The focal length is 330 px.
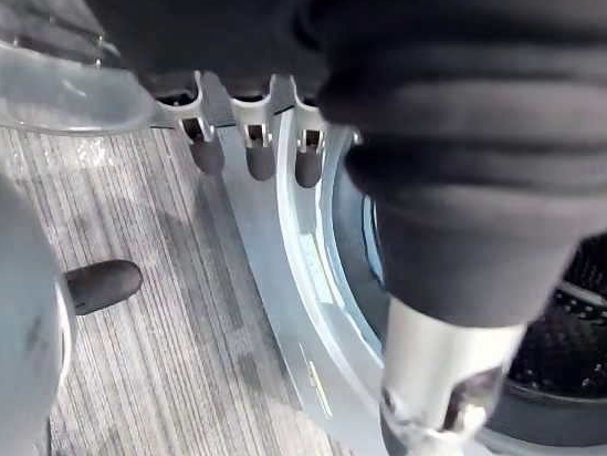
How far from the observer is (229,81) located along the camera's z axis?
11.4 cm

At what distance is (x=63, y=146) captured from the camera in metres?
0.525

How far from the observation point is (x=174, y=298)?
57.1 cm

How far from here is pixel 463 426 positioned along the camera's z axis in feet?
0.272

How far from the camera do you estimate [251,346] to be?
620 millimetres

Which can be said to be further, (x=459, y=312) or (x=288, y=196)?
(x=288, y=196)

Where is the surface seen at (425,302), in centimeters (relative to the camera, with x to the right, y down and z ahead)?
(2.5, 1.6, 6.9)

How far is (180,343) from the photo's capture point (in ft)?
1.856

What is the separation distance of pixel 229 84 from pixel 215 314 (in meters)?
0.541

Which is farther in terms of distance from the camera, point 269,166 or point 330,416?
point 330,416

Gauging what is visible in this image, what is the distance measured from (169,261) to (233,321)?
0.157 meters

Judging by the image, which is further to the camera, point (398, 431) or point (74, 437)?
point (74, 437)

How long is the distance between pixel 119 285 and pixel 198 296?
0.126 m

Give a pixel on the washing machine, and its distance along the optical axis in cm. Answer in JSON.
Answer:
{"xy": [289, 294], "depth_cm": 49.5}

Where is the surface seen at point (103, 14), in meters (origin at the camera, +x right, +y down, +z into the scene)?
(-0.038, -0.040, 0.064)

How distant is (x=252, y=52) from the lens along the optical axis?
0.211ft

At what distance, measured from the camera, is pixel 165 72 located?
8.0 cm

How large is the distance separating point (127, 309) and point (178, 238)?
0.139 meters
